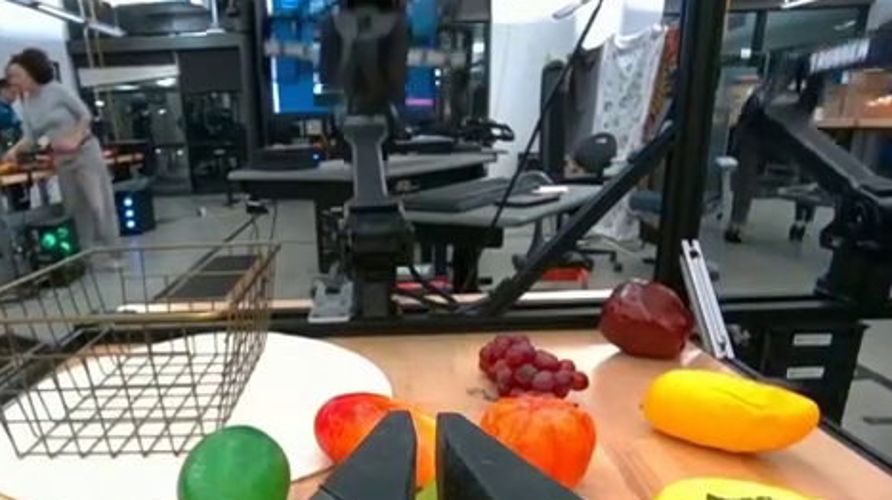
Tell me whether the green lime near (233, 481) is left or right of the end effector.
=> left
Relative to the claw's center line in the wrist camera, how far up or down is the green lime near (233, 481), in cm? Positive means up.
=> -14.2
